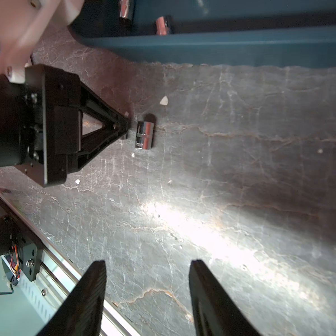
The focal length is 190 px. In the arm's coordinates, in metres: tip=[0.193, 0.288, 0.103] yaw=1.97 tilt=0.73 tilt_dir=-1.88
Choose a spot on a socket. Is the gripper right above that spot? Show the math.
Socket: at (144, 135)
Where the gripper would land: (202, 223)
Offset right in the picture ≈ -0.051 m
Offset up in the picture ≈ 0.077 m
Picture right, in the arm's axes = (cos(yaw), sin(yaw)) = (cos(1.97), sin(1.97)) = (-0.389, 0.921)
Picture up, in the arm's axes = (-sin(yaw), cos(yaw)) = (-0.921, -0.389)
Move = offset right · picture right + offset up · picture up = -0.051 · (-0.389, 0.921) + 0.077 · (-0.921, -0.389) = (-0.051, -0.077) m
Goal = tip + move = (0.193, 0.288) + (-0.051, -0.077) = (0.142, 0.211) m
Length of the move = √((-0.051)² + (-0.077)²) = 0.092 m
Lined up (within 0.02 m)? 0.092 ≥ 0.02, so no
